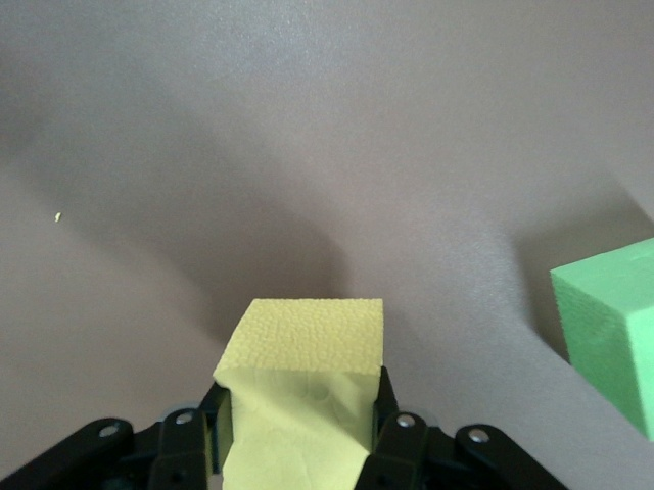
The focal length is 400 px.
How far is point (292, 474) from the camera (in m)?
0.136
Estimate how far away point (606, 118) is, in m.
0.191
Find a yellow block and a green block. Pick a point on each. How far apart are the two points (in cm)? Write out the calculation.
Yellow block: pixel (298, 368), depth ≈ 12.8 cm
Green block: pixel (605, 291), depth ≈ 17.3 cm
Gap across the image ≈ 13.3 cm
Depth gap = 17.3 - 12.8 = 4.5 cm
Total distance = √(gap across the image² + depth gap²) = √(13.3² + 4.5²) = 14.0 cm
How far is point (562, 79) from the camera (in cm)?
18.9
